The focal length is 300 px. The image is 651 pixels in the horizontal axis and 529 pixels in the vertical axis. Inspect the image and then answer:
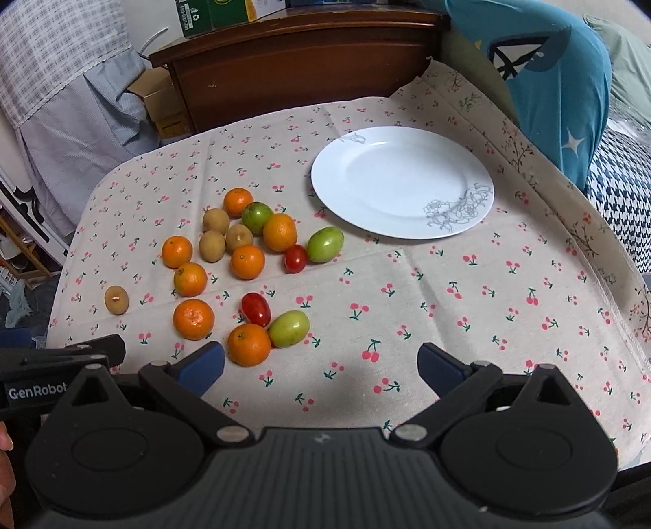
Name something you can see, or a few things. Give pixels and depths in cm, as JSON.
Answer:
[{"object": "orange", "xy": [249, 345], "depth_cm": 20.2}, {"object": "blue cushion", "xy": [541, 73], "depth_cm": 18.3}, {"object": "red tomato", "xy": [256, 309], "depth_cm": 22.8}, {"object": "green fruit", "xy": [289, 328], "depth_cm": 21.2}]

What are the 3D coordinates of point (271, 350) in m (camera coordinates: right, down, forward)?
(-0.037, 0.058, 0.222)

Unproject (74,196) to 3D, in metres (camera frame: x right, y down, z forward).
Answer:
(-0.606, -0.190, 0.540)

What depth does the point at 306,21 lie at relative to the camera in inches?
13.23

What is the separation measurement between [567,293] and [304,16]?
487mm

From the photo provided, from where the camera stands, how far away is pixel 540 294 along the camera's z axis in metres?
0.220

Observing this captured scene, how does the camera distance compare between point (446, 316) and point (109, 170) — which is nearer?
point (446, 316)

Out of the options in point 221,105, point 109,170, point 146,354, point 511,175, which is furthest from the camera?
point 109,170

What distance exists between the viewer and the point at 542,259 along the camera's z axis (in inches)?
9.52

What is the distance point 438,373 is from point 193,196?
339 millimetres

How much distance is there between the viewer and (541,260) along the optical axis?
241mm

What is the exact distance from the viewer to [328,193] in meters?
0.307

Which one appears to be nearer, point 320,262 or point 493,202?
point 320,262

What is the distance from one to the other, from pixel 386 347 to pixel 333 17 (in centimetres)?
45.2

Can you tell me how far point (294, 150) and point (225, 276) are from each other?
0.205 metres

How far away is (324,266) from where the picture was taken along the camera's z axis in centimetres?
26.3

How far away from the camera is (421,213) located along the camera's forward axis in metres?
0.284

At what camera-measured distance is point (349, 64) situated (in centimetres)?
41.2
